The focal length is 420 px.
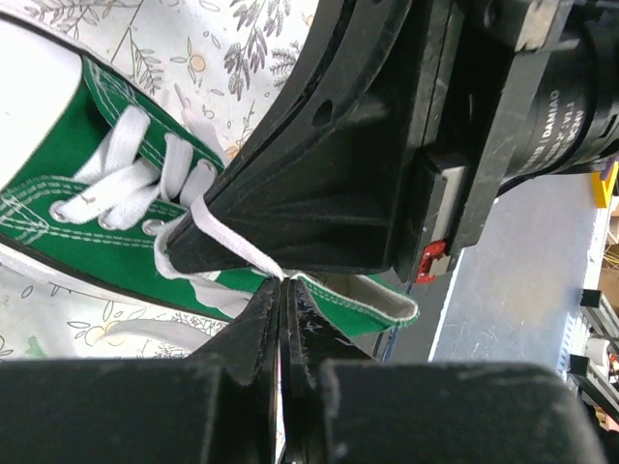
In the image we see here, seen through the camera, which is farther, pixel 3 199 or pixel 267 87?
pixel 267 87

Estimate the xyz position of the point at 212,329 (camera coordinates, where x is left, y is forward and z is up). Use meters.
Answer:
(0.057, 0.238, -0.056)

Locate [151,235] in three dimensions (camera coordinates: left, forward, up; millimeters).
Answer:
(67, 172, -1)

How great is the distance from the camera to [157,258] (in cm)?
15.2

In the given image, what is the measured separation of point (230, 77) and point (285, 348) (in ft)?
0.665

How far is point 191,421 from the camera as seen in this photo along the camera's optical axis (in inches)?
1.17

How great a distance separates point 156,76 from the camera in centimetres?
21.5

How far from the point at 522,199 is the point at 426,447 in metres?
0.559

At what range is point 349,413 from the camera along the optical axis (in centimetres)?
3.1

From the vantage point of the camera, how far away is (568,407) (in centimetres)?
3.2

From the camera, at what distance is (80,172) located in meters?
0.162

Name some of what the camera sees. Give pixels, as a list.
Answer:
- white lace [233, 243]

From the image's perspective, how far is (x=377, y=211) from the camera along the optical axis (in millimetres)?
142

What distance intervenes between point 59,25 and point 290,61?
137mm

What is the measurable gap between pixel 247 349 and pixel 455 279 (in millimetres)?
370

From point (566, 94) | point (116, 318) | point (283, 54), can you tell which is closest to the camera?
point (566, 94)

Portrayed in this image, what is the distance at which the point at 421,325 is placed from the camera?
37.8cm

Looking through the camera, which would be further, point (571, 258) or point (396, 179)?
point (571, 258)
